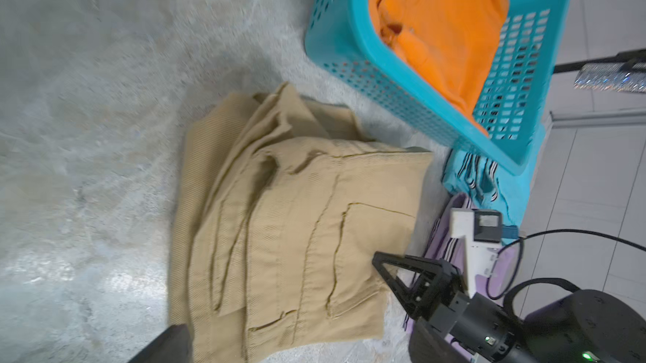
- whats the distance to the basket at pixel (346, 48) from the gripper fingers
[centimeters] Round it.
- Distance is 17 centimeters.
